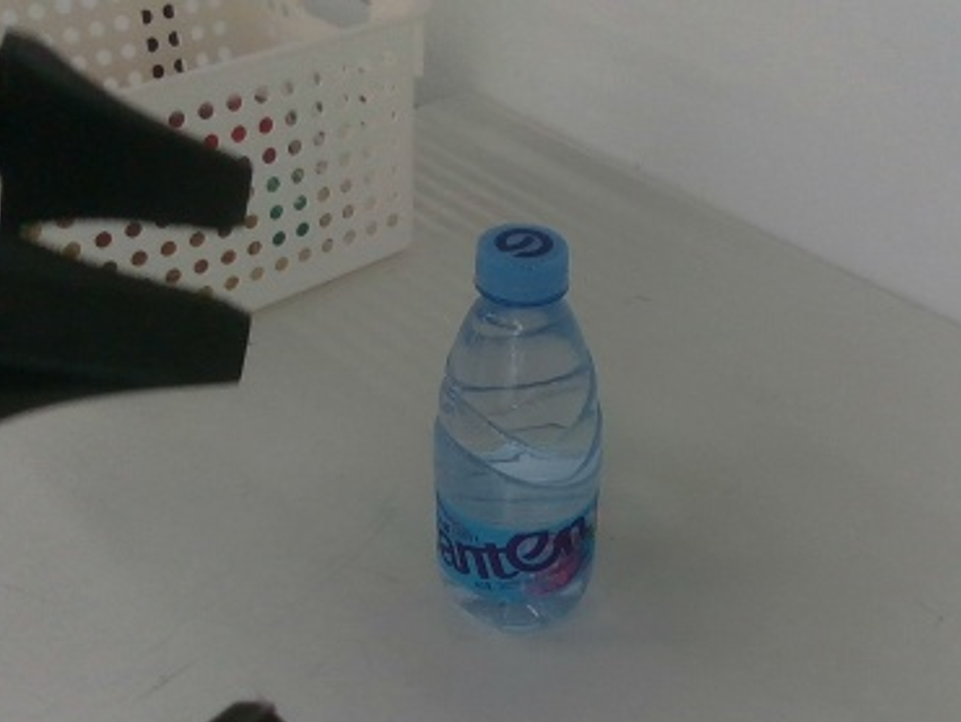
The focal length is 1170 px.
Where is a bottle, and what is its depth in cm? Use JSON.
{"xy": [518, 429], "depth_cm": 41.2}
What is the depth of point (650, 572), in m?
0.51
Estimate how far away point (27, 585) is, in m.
0.49
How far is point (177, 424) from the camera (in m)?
0.57
